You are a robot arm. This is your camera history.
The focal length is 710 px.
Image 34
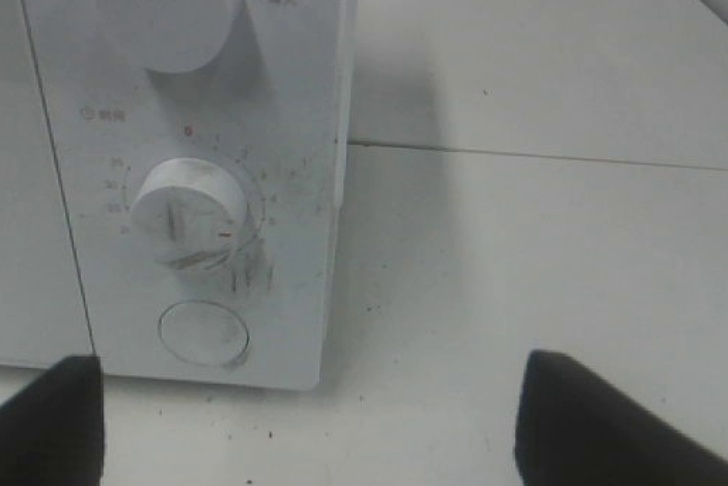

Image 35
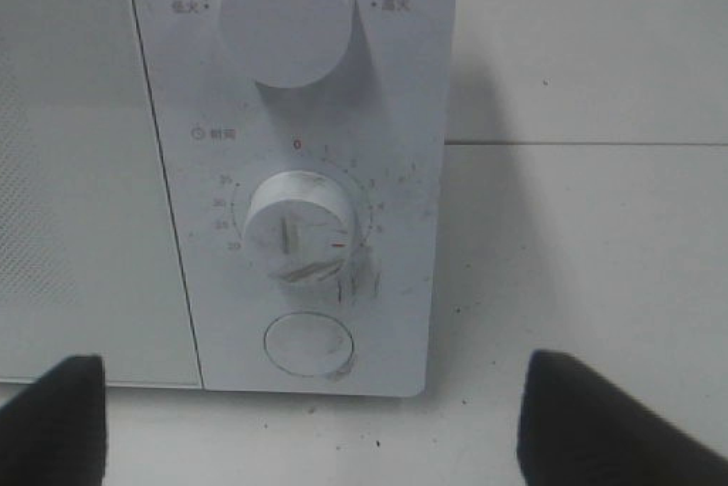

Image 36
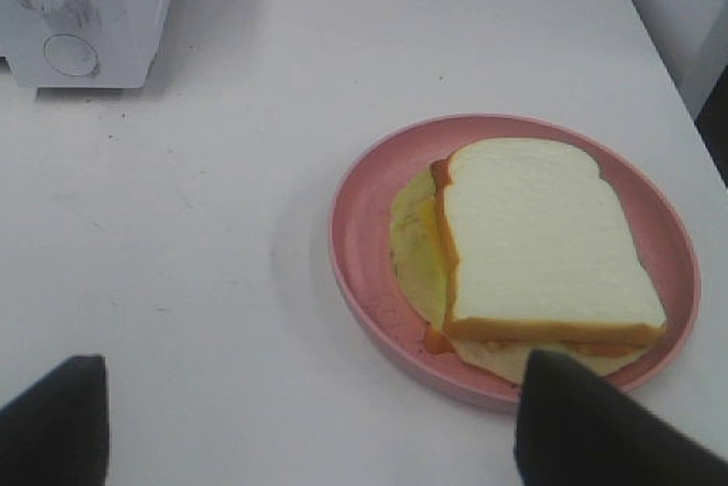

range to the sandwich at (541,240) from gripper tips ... 27.9cm.
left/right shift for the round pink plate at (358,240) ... Right by 3.3cm.
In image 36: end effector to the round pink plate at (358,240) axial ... 29.1cm.
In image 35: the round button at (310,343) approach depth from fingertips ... 14.5cm.
